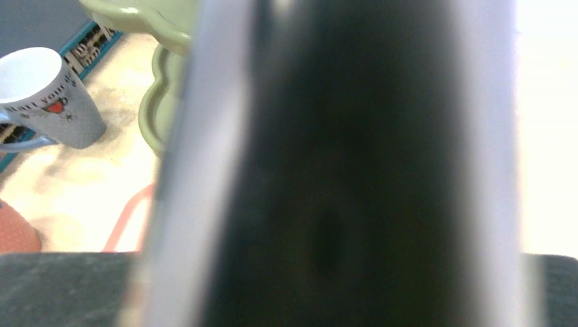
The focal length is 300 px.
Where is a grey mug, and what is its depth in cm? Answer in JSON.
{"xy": [47, 103], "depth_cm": 26.0}
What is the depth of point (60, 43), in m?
0.356
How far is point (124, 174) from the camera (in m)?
0.305
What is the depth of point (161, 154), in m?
0.308
